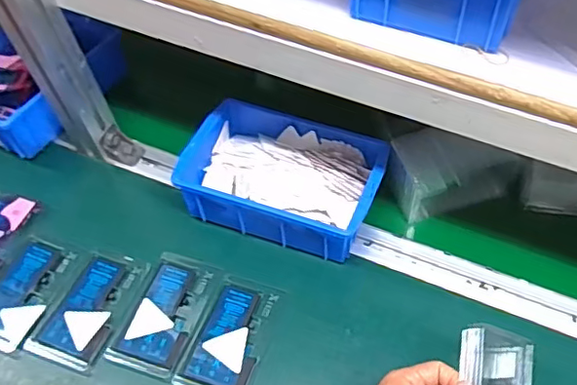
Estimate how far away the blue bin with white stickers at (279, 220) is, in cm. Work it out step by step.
Endpoints: (182, 149), (370, 208)
Real size ≈ 21.7 cm
Size in the image = √((370 - 182)² + (208 - 149)²) = 197 px
Focal length ≈ 560 px
Depth = focal length × real size / size in the image = 560 × 21.7 / 197 = 61.7 cm
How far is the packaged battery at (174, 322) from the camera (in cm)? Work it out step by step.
Endpoints: (189, 261), (134, 368)
Real size ≈ 12.2 cm
Size in the image = √((189 - 134)² + (368 - 261)²) = 120 px
Depth = focal length × real size / size in the image = 560 × 12.2 / 120 = 56.9 cm
